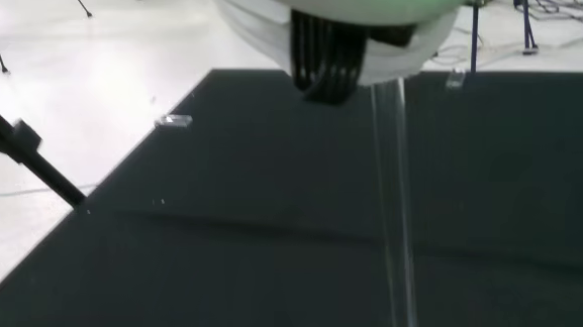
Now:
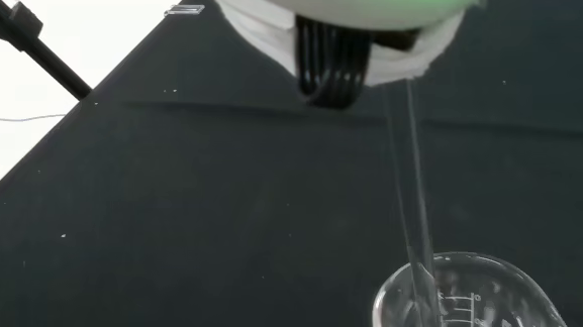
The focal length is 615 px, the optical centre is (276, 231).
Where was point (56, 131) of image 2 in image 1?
[50, 239]
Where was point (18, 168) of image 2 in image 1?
[13, 276]
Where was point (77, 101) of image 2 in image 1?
[70, 208]
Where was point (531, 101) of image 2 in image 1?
[485, 223]
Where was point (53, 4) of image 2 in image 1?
[44, 81]
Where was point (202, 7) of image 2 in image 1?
[190, 119]
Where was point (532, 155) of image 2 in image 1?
[485, 277]
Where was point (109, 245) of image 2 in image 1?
out of view
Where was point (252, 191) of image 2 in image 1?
[232, 304]
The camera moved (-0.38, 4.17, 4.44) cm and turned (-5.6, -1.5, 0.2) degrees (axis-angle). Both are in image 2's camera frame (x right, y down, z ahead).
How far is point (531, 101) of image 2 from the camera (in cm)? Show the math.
Same point in image 1: (485, 223)
Lens distortion: small
Corrected for the turn = (485, 223) rotated by (5.6, 1.5, -0.2) degrees = (504, 161)
Disparity in y = 161 - 101 = 60 px
Pixels from centre = 161 - 231 = -70 px
Depth = (focal length * move down - pixels from centre * move ahead) / disparity = (615 * 4.17 - (-70) * 4.44) / 60 = (2564.55 - (-310.8)) / 60 = 2875.35 / 60 = 47.9 cm
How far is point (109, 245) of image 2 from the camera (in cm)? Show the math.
Same point in image 1: out of view, so can't triangulate
Depth ~ 46.0 cm
